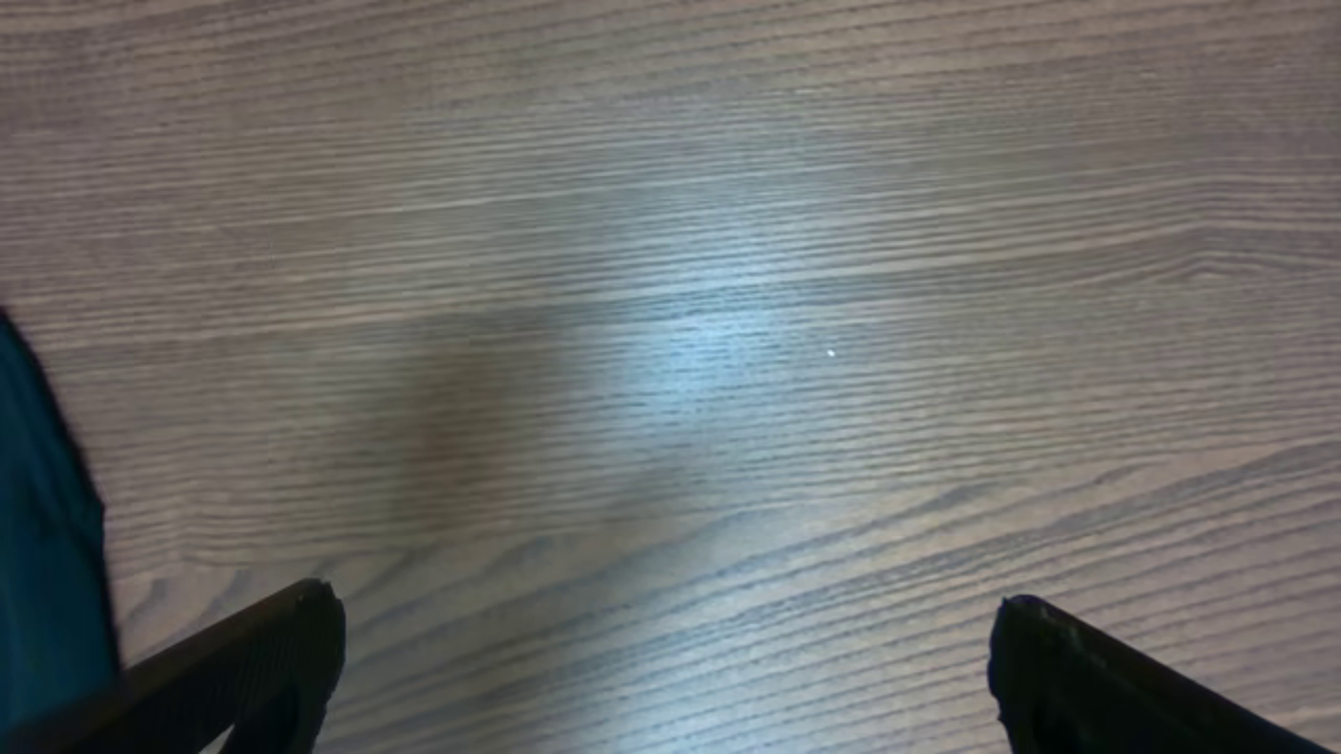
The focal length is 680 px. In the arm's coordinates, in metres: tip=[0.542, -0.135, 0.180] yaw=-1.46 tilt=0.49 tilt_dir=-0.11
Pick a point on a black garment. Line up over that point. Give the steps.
Black garment: at (57, 639)
Where the gripper would land: (617, 469)
Gap right in the image ≈ -0.206 m
Gap up in the image ≈ -0.063 m
Image right, in the arm's axes = (cos(yaw), sin(yaw)) = (cos(-1.46), sin(-1.46)) = (0.111, -0.994)
Image up, in the arm's axes = (-sin(yaw), cos(yaw)) = (0.994, 0.111)
Move = gap right · image right + gap up · image up = -0.206 · (0.111, -0.994) + (-0.063) · (0.994, 0.111) = (-0.085, 0.198) m
New position = tip + move = (0.542, -0.135) + (-0.085, 0.198) = (0.457, 0.063) m
Length of the move = √((-0.085)² + 0.198²) = 0.215 m
Lined up before moving (within 0.02 m)? 0.215 ≥ 0.02, so no
